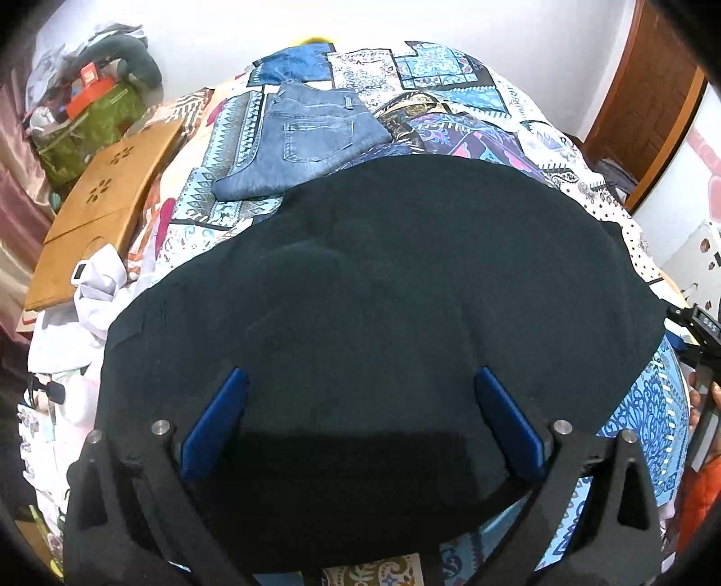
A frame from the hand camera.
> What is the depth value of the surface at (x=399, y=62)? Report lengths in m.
About 0.507 m.
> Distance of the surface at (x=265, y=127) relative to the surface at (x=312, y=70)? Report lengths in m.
About 0.255 m.
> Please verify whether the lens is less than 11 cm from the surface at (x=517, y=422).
Yes.
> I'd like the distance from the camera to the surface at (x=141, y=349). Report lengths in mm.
About 152 mm.
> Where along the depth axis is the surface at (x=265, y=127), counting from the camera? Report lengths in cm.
About 38.4 cm.
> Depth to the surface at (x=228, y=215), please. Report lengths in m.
About 0.309 m.
